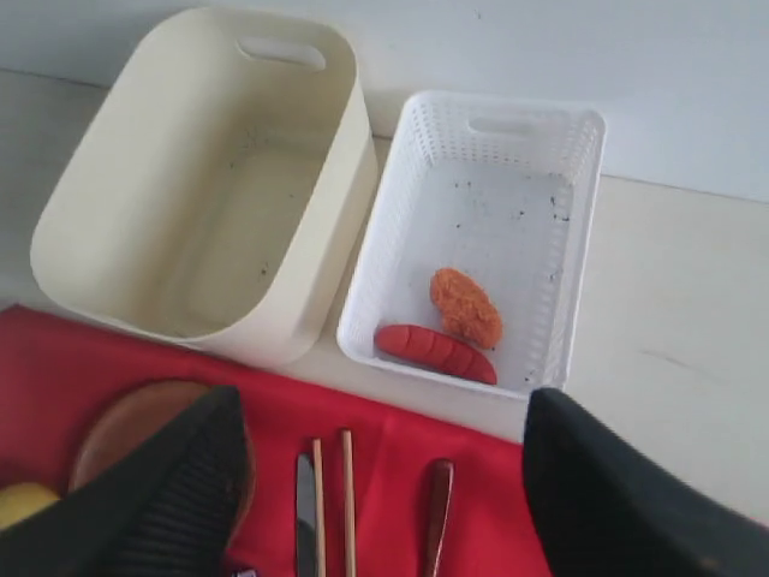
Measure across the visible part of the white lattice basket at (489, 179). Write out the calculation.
Actual span ≈ 14.4 cm
Edge pixels: (369, 223), (584, 258)
Apparent span = √((584 - 369)² + (258 - 223)²) = 218 px
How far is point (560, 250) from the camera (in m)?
0.468
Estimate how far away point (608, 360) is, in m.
0.437
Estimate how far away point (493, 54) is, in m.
0.398
